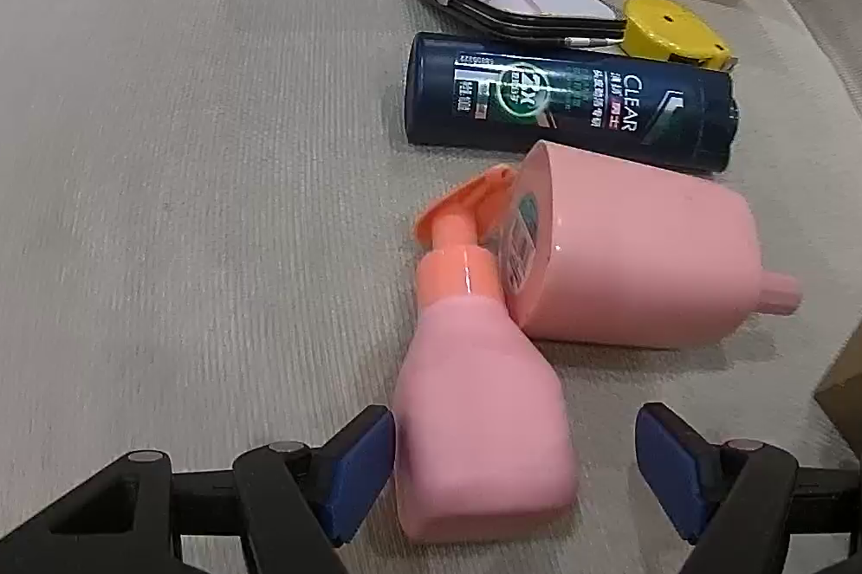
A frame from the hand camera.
[request] Measured horizontally, which is nearer the left border of the photo: the pink cup or the pink pump bottle @ (481, 422)?
[reply] The pink pump bottle.
[request] If a scanner read the photo column by column starting from the left, which would it reach first: the pink cup or the pink pump bottle @ (481, 422)?
[reply] The pink pump bottle.
[request] Which side edge, right or left, could the yellow tape measure reach only after the longer sideways trip?
[reply] Left.
[request] After a quarter turn clockwise of the image, which of the pink cup or the yellow tape measure lies closer to the left edge?
[reply] The pink cup.
[request] Switching sharp focus from the yellow tape measure to the pink cup, should the focus distance move farther or nearer?
[reply] Nearer.
[request] Reading the image line by line, starting at the top like a page of text, which of the dark blue shampoo bottle @ (569, 102) or the pink cup comes later?
[reply] The pink cup.
